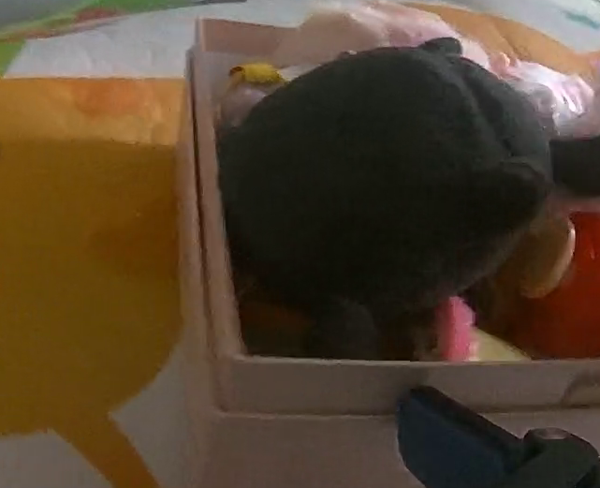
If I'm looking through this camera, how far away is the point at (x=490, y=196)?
15.5 cm
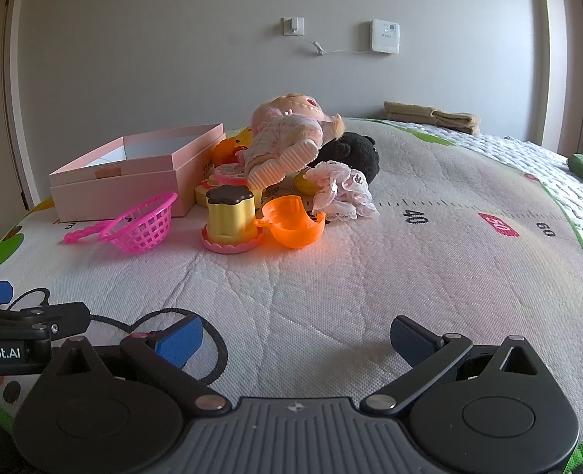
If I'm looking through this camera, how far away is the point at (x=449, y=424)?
4.2 cm
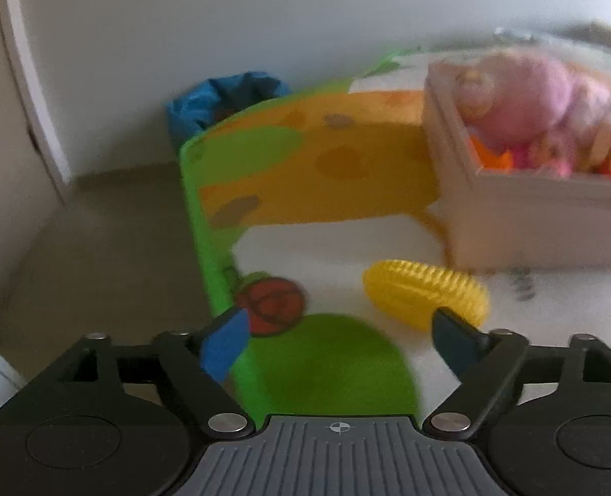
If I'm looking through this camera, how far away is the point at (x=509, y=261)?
20.0 cm
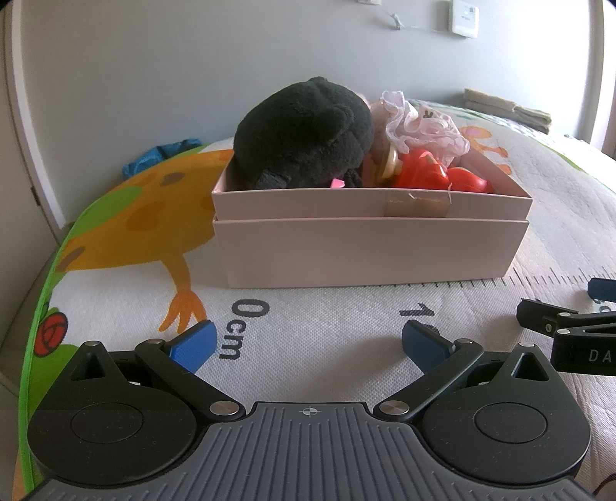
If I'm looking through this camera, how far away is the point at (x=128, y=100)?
83.0 cm
